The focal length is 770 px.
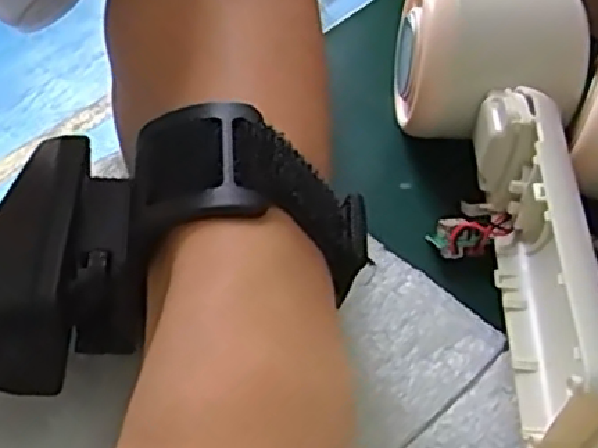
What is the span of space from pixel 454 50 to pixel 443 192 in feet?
0.16

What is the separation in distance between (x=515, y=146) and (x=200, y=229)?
4.21 inches

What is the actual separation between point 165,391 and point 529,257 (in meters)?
0.13

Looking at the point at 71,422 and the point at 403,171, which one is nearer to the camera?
the point at 71,422

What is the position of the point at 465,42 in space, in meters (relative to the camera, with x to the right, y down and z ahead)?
(0.054, -0.058, 0.244)

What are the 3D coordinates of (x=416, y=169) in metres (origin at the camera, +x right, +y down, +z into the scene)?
(0.042, -0.019, 0.271)

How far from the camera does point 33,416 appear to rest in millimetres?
207

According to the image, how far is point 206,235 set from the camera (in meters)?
0.17

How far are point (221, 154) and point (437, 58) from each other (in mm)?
99

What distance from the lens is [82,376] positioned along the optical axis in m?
0.21

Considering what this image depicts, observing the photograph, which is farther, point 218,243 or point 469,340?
point 469,340

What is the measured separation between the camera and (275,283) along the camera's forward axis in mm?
166

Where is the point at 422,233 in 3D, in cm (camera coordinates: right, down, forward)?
(4.1, 0.3, 25.9)

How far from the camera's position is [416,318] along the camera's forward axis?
0.23m

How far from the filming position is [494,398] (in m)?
0.21

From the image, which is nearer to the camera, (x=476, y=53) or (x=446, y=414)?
(x=446, y=414)

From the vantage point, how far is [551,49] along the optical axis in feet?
0.79

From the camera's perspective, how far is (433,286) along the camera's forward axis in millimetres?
233

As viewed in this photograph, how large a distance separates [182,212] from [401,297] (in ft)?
0.27

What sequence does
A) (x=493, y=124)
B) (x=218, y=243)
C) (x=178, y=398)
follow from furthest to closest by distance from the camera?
(x=493, y=124), (x=218, y=243), (x=178, y=398)

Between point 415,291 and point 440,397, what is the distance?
34 millimetres

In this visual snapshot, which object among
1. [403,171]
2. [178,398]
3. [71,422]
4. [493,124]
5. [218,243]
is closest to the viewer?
[178,398]

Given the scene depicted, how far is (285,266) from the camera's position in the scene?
17.1cm
